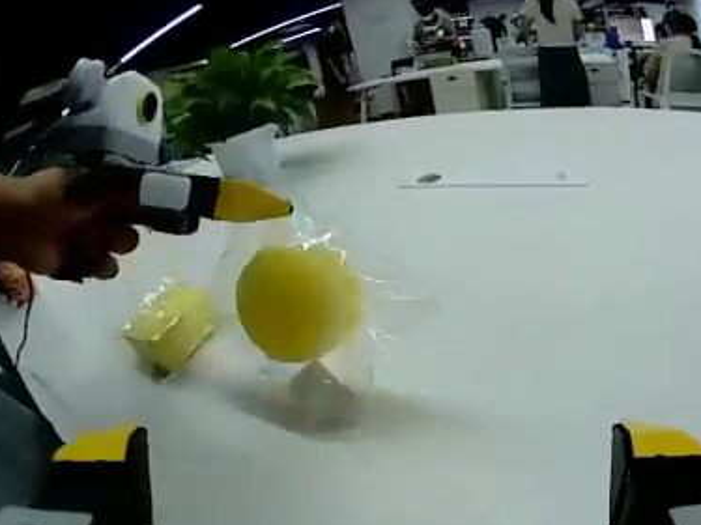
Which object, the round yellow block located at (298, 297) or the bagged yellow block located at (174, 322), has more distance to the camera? The bagged yellow block
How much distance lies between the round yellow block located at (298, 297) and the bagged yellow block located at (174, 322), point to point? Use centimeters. Roughly 17.5 cm
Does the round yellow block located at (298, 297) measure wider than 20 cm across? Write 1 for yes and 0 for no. 0
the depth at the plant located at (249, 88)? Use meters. Roughly 0.741 m
